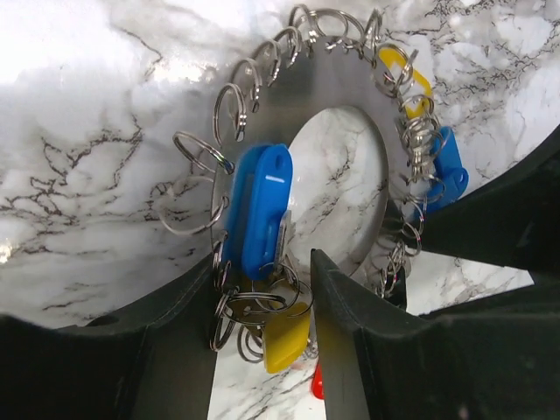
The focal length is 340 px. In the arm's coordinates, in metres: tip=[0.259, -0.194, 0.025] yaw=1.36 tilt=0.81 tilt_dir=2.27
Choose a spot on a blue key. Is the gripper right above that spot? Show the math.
Blue key: at (258, 206)
Going straight down, the gripper lands at: (267, 257)
Error right in the image ≈ -0.012 m
Error up in the image ≈ 0.027 m
Image right, in the arm's axes = (cos(yaw), sin(yaw)) = (cos(1.36), sin(1.36)) = (0.209, 0.978)
Image up, in the arm's axes = (-sin(yaw), cos(yaw)) = (-0.978, 0.209)
Move = error right × image right + error up × image up = -0.012 × (0.209, 0.978) + 0.027 × (-0.978, 0.209) = (-0.029, -0.006) m
Target = tip + move = (0.259, -0.194) + (-0.029, -0.006) = (0.230, -0.200) m
Length of the move = √((-0.029)² + (-0.006)²) = 0.030 m
Lined up (within 0.02 m)? 0.030 ≥ 0.02, so no
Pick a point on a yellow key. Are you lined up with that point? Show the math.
Yellow key: at (284, 346)
Going straight down, the gripper lands at: (267, 257)
Error right in the image ≈ 0.000 m
Error up in the image ≈ -0.036 m
Image right, in the arm's axes = (cos(yaw), sin(yaw)) = (cos(1.36), sin(1.36)) = (0.209, 0.978)
Image up, in the arm's axes = (-sin(yaw), cos(yaw)) = (-0.978, 0.209)
Move = error right × image right + error up × image up = 0.000 × (0.209, 0.978) + (-0.036) × (-0.978, 0.209) = (0.035, -0.008) m
Target = tip + move = (0.259, -0.194) + (0.035, -0.008) = (0.294, -0.202) m
Length of the move = √(0.035² + (-0.008)²) = 0.036 m
Lined up (within 0.02 m)? 0.036 ≥ 0.02, so no
